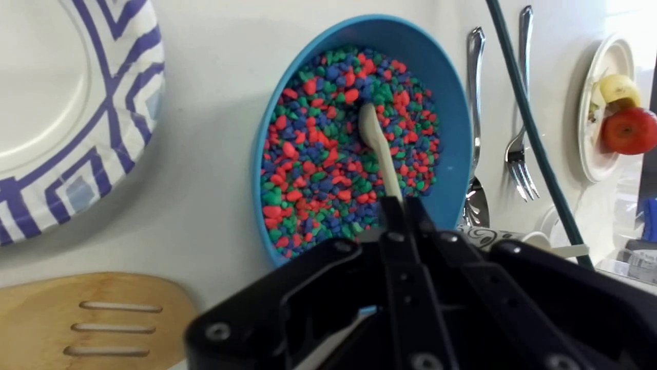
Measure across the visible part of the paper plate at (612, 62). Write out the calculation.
Real size ≈ 20.6 cm
Edges: (589, 179), (617, 35)
Size in the image = √((617 - 589)² + (179 - 35)²) = 147 px
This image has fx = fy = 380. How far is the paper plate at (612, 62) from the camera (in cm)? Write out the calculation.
Distance = focal length · real size / size in the image = 380 · 20.6 / 147 = 53.3 cm
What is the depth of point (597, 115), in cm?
51.2
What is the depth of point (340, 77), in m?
0.215
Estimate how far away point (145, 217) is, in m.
0.206
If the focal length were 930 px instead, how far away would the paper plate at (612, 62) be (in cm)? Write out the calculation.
Distance = focal length · real size / size in the image = 930 · 20.6 / 147 = 130.3 cm
